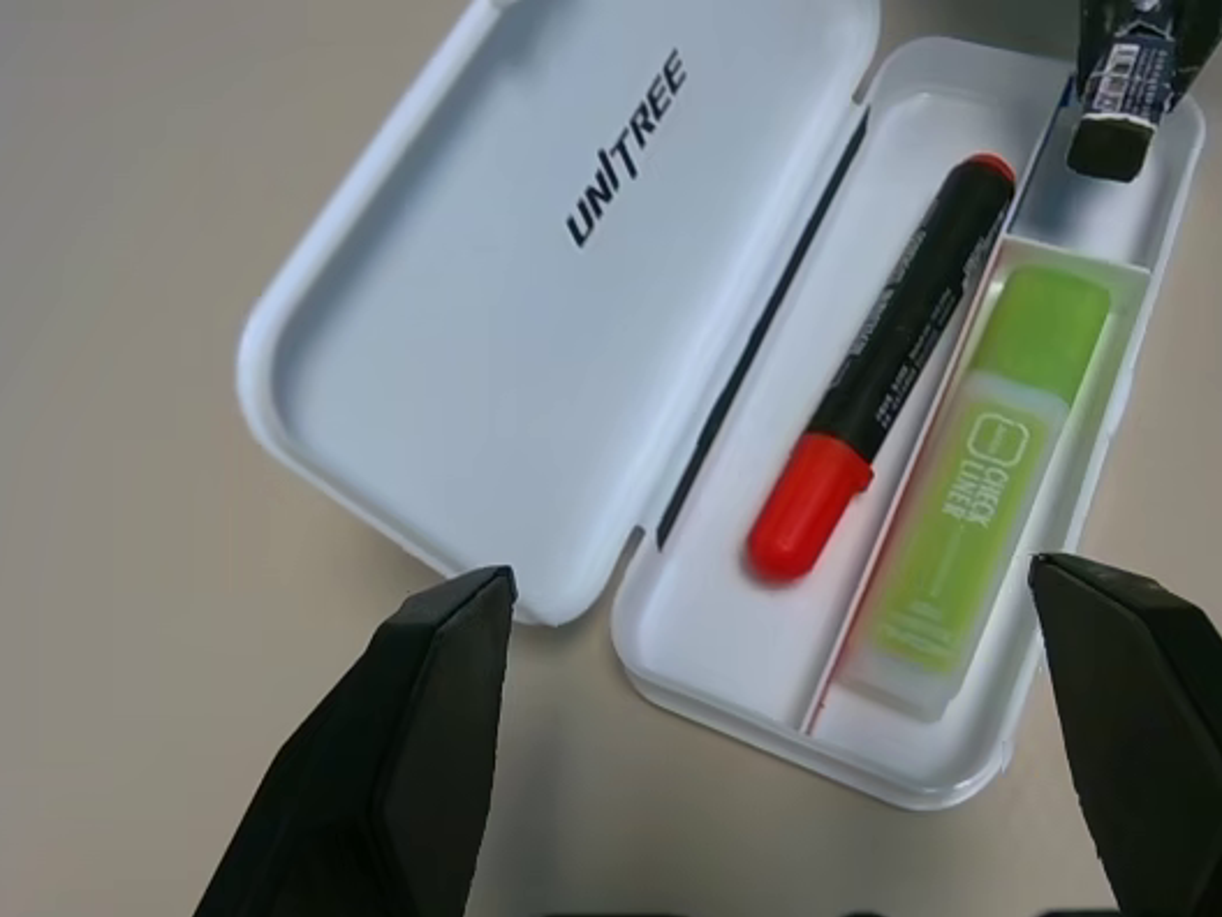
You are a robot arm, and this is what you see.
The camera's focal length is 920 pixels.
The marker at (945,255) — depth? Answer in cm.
Somewhere near 22.2 cm.
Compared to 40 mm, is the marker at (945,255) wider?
nope
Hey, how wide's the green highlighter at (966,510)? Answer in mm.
I'd say 25 mm.
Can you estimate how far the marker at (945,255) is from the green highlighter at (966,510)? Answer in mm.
roughly 68 mm
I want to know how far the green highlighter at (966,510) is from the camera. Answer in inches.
It's roughly 7.8 in from the lens.
